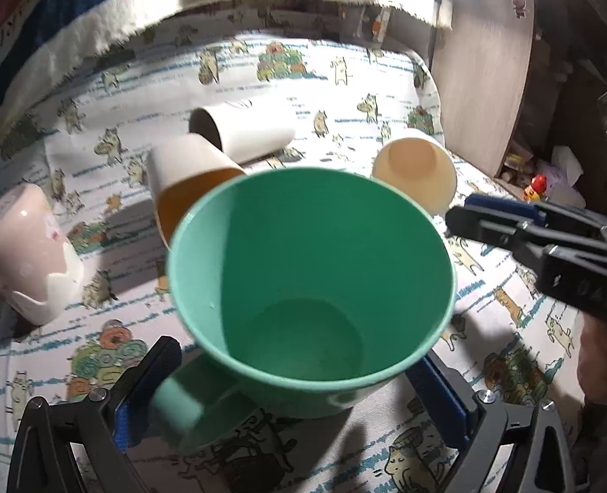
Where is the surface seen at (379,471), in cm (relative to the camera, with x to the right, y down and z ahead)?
(4.1, 11.4, 9.4)

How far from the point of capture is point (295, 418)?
0.371 ft

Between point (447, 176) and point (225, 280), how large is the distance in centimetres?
19.7

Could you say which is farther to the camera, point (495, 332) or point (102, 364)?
point (495, 332)

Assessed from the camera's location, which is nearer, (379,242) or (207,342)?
(207,342)

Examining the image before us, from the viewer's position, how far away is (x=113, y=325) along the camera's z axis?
139mm

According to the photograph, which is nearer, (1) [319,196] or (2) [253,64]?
(1) [319,196]

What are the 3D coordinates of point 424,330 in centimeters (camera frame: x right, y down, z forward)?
(4.0, 2.7, 7.6)

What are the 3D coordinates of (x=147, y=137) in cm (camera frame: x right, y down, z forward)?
(-20.1, -14.7, 27.8)

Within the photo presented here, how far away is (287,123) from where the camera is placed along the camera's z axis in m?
0.289

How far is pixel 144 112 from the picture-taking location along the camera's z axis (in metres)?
0.260

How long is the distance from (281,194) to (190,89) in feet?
0.911

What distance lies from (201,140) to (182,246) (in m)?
0.163

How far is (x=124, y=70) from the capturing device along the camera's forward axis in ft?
0.706

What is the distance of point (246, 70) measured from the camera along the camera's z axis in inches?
11.47

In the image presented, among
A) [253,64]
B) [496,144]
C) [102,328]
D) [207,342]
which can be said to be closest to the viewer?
[207,342]

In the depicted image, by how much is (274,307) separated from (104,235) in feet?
0.634

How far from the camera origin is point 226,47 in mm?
262

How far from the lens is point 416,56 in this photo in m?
0.374

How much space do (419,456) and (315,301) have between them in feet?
0.366

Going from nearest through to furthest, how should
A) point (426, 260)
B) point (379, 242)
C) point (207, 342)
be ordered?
1. point (207, 342)
2. point (426, 260)
3. point (379, 242)

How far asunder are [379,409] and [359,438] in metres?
0.019

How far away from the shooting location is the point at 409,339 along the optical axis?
87mm
